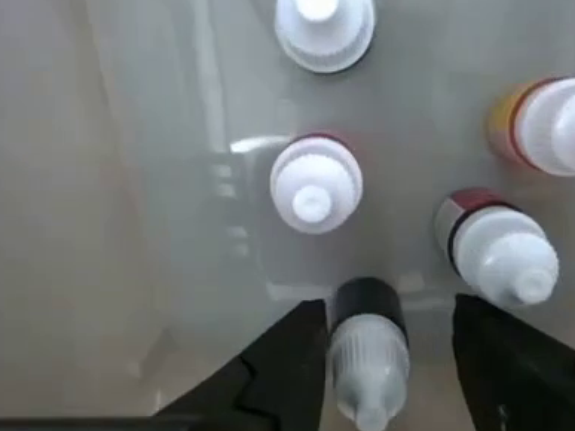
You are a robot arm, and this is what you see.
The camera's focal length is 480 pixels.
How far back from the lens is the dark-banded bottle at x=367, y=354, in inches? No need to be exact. 4in
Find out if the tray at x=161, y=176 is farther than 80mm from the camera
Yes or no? Yes
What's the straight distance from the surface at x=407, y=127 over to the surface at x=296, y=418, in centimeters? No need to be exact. 8cm
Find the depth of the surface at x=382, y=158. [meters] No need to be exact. 0.12m
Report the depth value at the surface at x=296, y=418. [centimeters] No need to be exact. 7cm
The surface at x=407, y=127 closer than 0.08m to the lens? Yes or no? No
